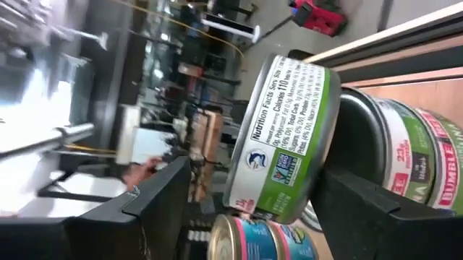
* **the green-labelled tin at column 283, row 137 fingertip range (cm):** 3
